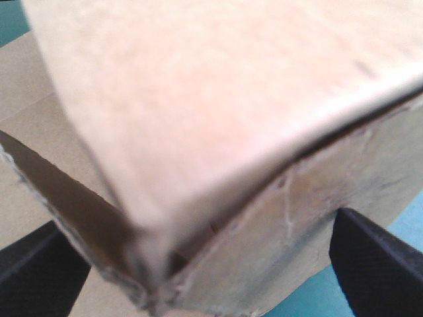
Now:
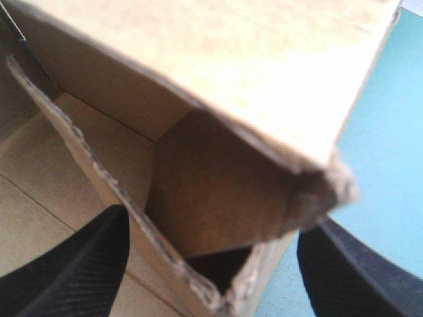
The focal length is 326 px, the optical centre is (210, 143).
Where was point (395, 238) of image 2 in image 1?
out of view
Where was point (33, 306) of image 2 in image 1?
on the gripper
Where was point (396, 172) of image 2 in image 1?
out of view
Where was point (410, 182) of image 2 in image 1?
out of view
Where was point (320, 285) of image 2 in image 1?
on the gripper
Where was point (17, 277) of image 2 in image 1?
on the gripper
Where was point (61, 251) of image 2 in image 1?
on the gripper
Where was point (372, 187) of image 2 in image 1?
out of view
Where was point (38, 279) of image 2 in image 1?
on the gripper
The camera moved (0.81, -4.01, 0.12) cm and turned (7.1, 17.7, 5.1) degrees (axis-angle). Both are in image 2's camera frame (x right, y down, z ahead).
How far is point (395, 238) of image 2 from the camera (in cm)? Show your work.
In image 1: out of view, so can't triangulate
Depth ≈ 26.7 cm
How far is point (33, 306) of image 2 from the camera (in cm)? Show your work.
In image 1: it moves with the camera, so can't triangulate
Depth ≈ 6.0 cm
